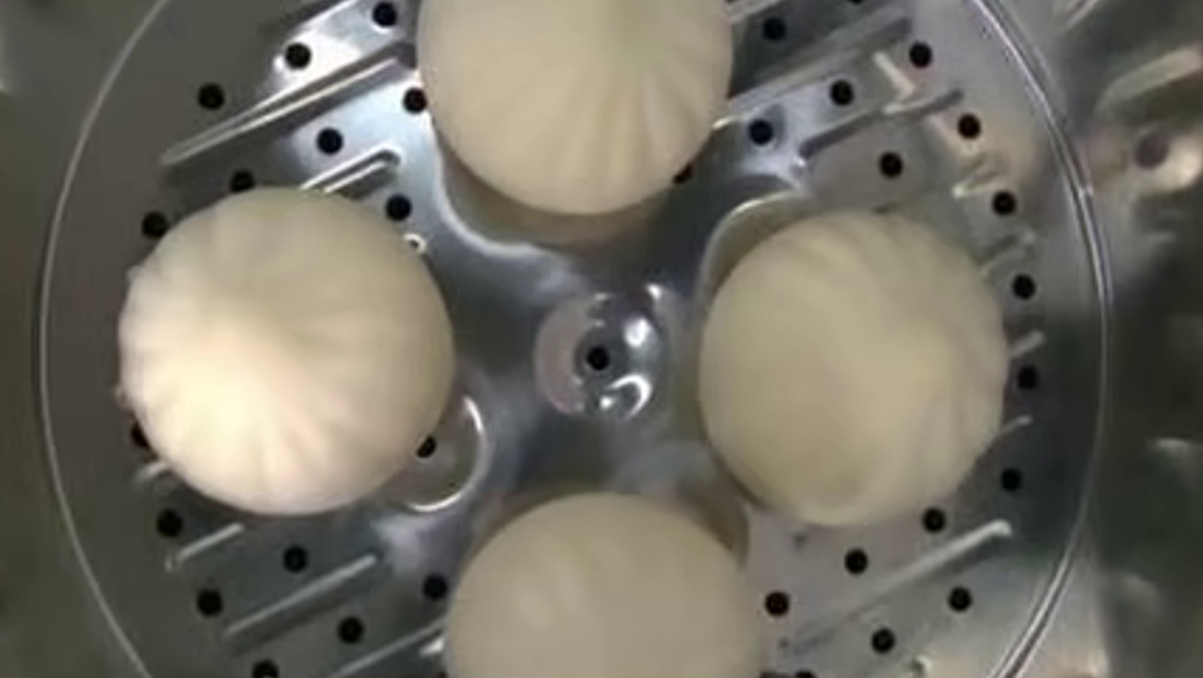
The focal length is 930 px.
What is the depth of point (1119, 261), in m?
0.23
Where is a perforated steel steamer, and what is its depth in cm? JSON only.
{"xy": [1173, 374], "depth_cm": 21.7}
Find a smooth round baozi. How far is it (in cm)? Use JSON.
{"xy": [597, 637], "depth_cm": 22.6}
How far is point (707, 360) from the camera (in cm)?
23.7
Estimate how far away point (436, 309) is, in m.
0.22
